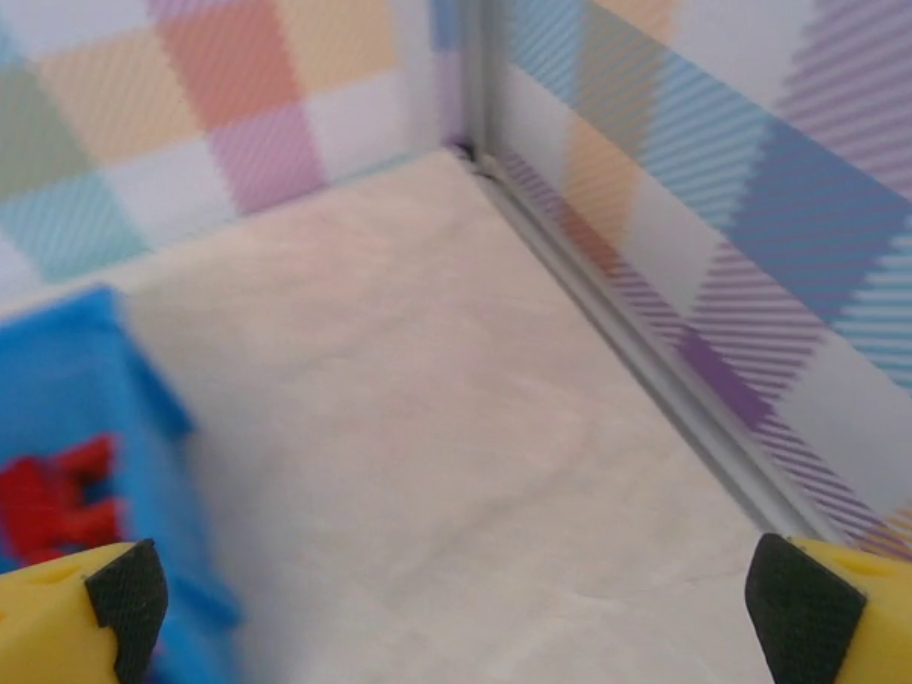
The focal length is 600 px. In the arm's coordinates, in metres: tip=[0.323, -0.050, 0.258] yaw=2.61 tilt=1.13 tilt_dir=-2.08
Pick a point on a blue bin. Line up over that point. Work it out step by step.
Blue bin: at (61, 376)
Where the gripper would land: below the image
Error right in the image ≈ -0.248 m
Error up in the image ≈ 0.180 m
Image right, in the arm's axes = (cos(yaw), sin(yaw)) = (cos(2.61), sin(2.61)) = (-0.862, 0.507)
Image up, in the arm's axes = (-sin(yaw), cos(yaw)) = (-0.507, -0.862)
Move = error right · image right + error up · image up = -0.248 · (-0.862, 0.507) + 0.180 · (-0.507, -0.862) = (0.123, -0.281) m
Goal = tip + move = (0.323, -0.050) + (0.123, -0.281) = (0.446, -0.331) m
Length of the move = √(0.123² + (-0.281)²) = 0.307 m
Already lined up (within 0.02 m)? 0.307 ≥ 0.02, so no
